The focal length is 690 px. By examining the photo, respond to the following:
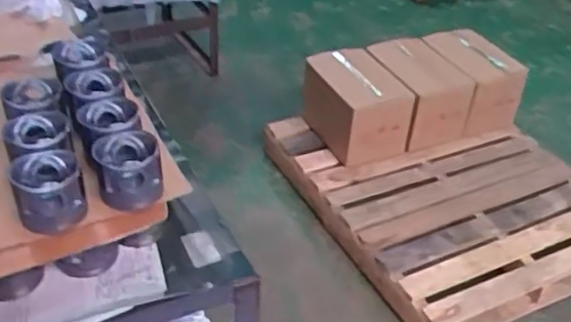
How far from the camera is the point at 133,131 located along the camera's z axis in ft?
2.994

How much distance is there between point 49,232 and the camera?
851mm

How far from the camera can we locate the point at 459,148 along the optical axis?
2.394 meters

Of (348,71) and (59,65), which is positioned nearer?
(59,65)

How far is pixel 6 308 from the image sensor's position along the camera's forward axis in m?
0.872

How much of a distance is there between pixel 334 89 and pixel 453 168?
50.1 cm

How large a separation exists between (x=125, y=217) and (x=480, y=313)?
1.216 meters

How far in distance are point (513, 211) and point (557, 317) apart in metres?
0.350

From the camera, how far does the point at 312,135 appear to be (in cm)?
227.5

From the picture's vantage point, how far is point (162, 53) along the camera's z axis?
2605mm

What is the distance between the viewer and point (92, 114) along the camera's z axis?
978 mm

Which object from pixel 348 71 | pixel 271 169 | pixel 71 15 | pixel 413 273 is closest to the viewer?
pixel 71 15

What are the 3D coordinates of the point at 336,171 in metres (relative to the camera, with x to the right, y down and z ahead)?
(0.163, 0.034, 2.171)

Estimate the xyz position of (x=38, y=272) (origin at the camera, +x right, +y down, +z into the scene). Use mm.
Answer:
(-320, 144, 896)

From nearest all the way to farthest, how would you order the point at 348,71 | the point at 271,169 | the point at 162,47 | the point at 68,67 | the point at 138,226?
the point at 138,226 → the point at 68,67 → the point at 348,71 → the point at 271,169 → the point at 162,47

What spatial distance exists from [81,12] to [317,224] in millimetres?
989

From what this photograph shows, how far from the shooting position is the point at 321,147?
7.420 feet

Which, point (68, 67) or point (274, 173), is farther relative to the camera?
point (274, 173)

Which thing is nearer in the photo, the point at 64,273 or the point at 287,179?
the point at 64,273

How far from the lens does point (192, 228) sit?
3.247ft

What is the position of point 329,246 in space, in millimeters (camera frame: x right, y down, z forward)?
(132, 256, 2043)

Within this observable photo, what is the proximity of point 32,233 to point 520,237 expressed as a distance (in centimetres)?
155.7

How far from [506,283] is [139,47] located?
1557 millimetres
